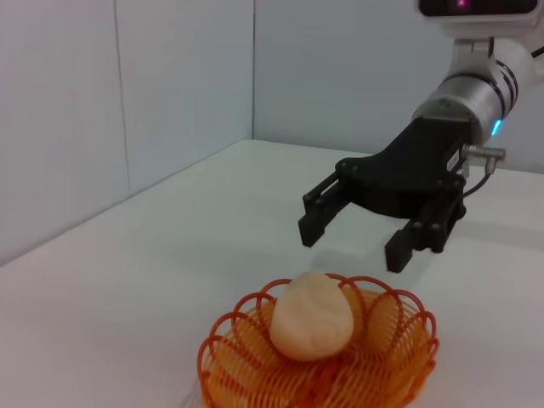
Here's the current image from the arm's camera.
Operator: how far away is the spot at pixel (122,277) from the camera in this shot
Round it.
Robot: Approximately 48 cm.
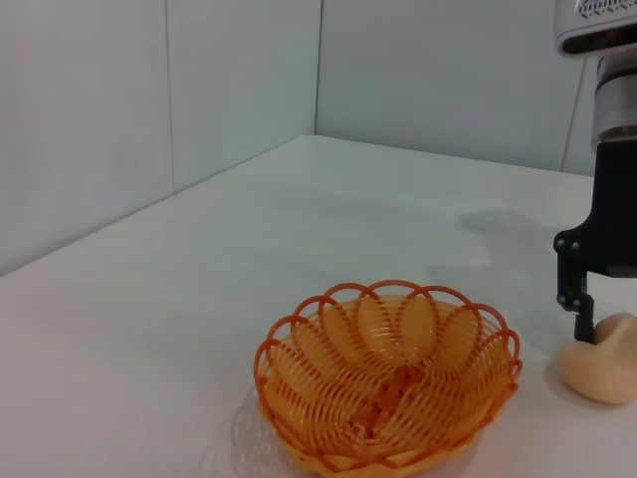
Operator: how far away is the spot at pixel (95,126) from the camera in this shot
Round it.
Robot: Approximately 54 cm.
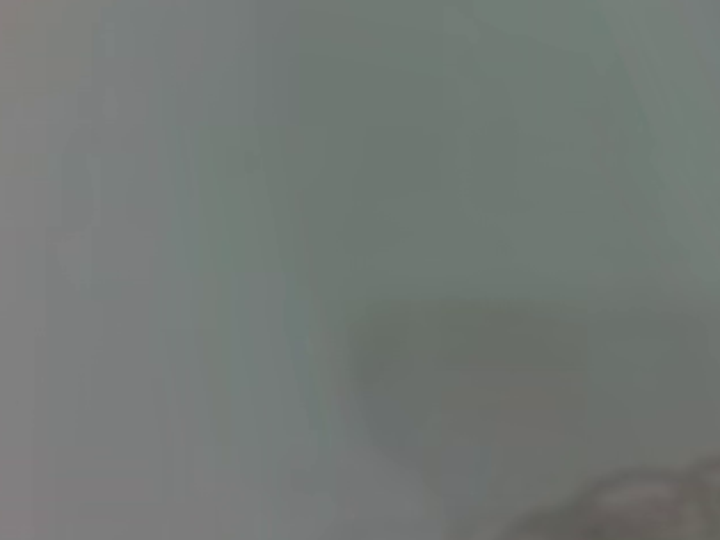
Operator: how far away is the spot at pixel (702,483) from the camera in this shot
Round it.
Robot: Approximately 30 cm.
